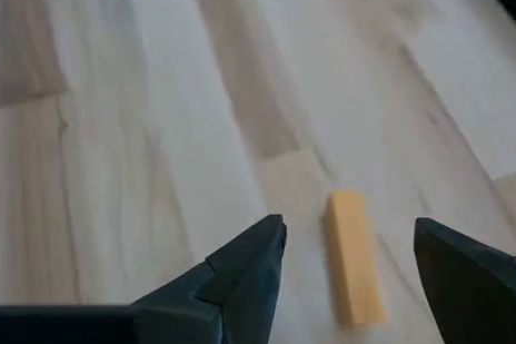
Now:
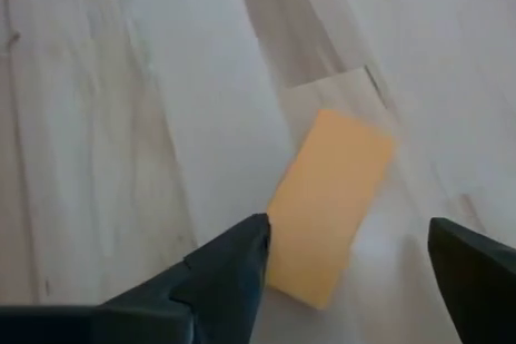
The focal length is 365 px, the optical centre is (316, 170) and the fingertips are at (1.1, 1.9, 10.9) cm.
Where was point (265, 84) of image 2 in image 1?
[242, 158]
